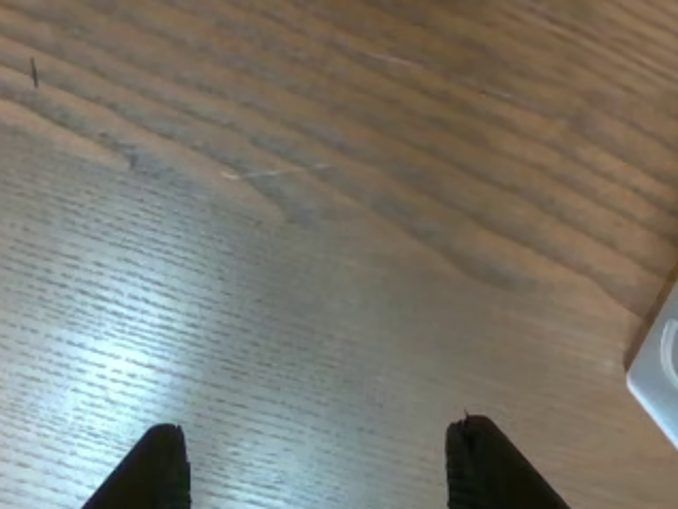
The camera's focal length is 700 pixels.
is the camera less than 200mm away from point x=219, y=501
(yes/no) No.
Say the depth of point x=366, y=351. 28.7cm.
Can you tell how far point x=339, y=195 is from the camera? 26.7cm.
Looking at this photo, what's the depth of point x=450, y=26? 25.3cm.
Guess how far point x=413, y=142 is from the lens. 26.4cm.
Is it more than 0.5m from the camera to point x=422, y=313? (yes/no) No.
